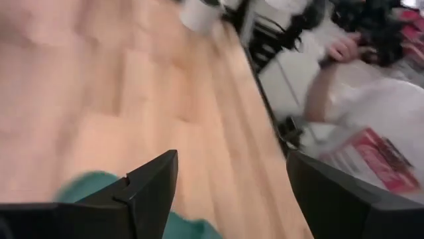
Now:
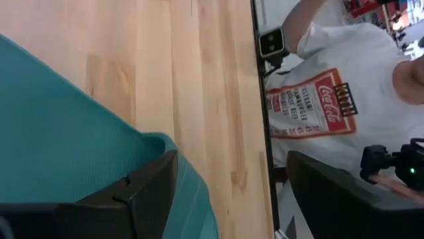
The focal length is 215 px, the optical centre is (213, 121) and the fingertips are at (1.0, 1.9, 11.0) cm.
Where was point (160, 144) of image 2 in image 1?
[201, 227]
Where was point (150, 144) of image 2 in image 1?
[196, 229]
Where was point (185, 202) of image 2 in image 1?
out of view
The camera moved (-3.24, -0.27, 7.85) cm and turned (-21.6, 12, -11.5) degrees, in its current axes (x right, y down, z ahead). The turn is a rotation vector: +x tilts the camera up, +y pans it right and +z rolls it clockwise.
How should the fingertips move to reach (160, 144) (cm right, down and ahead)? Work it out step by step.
Match in image 1: (201, 227)
Lens distortion: small, but the shift is too small to rely on once the turn is undone
Depth by eye ≈ 17.7 cm
Right of the camera = (x − centre x) × depth / focal length = (160 − 213) × 17.7 / 215 = -4.4 cm
Down from the camera = (y − centre y) × depth / focal length = (144 − 121) × 17.7 / 215 = 1.9 cm
Offset = (right, down, depth) − fingertips = (-4.4, 1.9, 17.7) − (1.0, 1.9, 11.0) = (-5.4, 0.0, 6.7) cm
Between the fingers? no
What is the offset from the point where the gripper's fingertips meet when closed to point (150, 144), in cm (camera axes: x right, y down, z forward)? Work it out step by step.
Match in image 1: (196, 229)
Lens distortion: small, but the shift is too small to rely on once the turn is undone
Depth by eye ≈ 17.9 cm
Right of the camera = (x − centre x) × depth / focal length = (150 − 213) × 17.9 / 215 = -5.2 cm
Down from the camera = (y − centre y) × depth / focal length = (144 − 121) × 17.9 / 215 = 1.9 cm
Offset = (right, down, depth) − fingertips = (-5.2, 1.9, 17.9) − (1.0, 1.9, 11.0) = (-6.2, 0.0, 6.9) cm
Between the fingers? no
